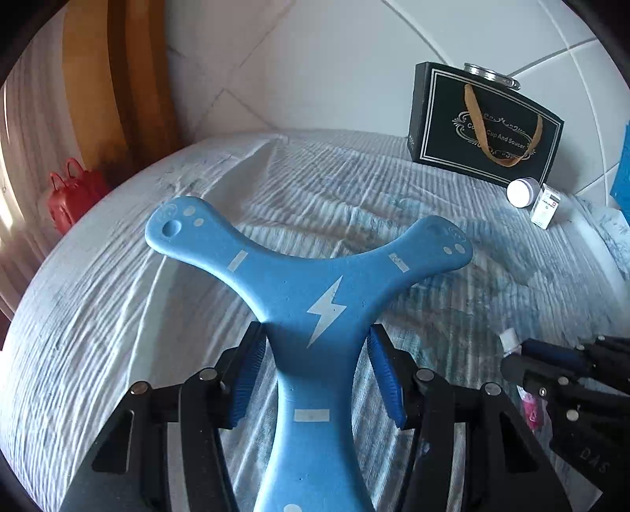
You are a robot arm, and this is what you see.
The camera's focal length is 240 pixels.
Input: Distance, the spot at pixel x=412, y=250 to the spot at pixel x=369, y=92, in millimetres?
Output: Approximately 371 mm.
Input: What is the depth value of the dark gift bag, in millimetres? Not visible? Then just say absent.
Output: Its depth is about 220 mm.
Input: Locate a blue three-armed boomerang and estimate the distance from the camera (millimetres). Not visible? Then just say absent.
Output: x=315, y=292, 124 mm
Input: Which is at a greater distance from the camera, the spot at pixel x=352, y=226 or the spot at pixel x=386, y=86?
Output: It's the spot at pixel x=386, y=86.
